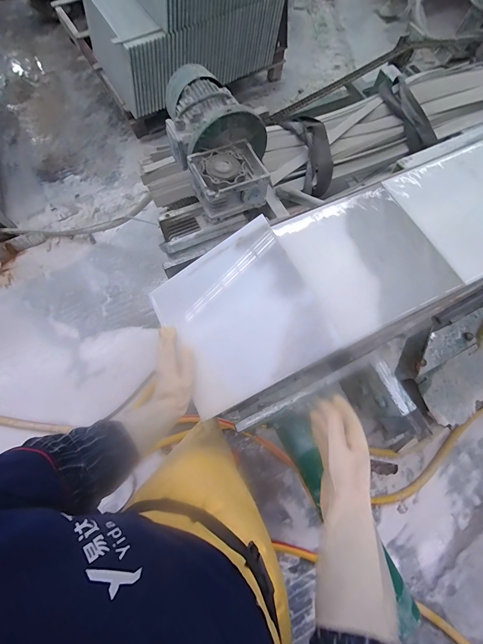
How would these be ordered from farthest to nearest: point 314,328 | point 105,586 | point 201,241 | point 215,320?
point 201,241 → point 215,320 → point 314,328 → point 105,586

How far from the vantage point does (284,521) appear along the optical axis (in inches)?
41.89

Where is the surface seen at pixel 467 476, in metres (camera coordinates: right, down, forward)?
(0.911, 0.621, 1.159)

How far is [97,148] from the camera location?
1699 mm

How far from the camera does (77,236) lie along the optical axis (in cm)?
148.3

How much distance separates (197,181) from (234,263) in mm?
206

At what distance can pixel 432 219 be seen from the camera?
25.94 inches

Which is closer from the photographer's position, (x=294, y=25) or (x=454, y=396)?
(x=454, y=396)

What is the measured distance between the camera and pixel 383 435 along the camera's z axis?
115.1cm

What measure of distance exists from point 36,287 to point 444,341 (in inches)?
66.41

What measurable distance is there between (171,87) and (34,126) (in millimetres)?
1591

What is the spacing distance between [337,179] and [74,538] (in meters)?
1.022

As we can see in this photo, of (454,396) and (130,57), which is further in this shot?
(130,57)

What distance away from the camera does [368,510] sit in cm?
34.7

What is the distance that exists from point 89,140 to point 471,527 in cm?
261.7

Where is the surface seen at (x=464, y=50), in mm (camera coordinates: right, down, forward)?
(1181, -1433, 1522)

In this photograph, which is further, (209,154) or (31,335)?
(31,335)

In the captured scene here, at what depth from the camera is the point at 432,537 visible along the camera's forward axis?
1087 mm

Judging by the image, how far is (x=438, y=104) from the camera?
2.877ft

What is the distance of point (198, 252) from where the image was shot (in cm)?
67.0

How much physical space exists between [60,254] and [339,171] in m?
1.374

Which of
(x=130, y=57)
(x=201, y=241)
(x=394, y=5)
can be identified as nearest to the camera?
(x=201, y=241)

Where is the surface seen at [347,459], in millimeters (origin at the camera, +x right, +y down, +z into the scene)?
(147, 191, 398)
